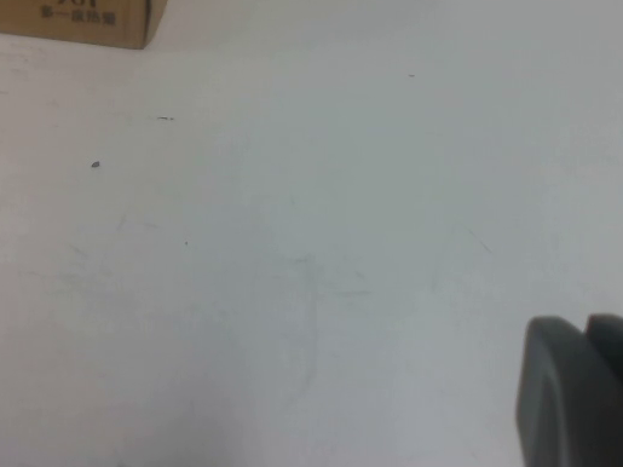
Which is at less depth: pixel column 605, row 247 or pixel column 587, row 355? pixel column 587, row 355
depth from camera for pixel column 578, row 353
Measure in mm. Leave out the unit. 101
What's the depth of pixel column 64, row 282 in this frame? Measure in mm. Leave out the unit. 267
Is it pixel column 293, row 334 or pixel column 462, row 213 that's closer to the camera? pixel column 293, row 334
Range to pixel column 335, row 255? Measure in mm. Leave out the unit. 291
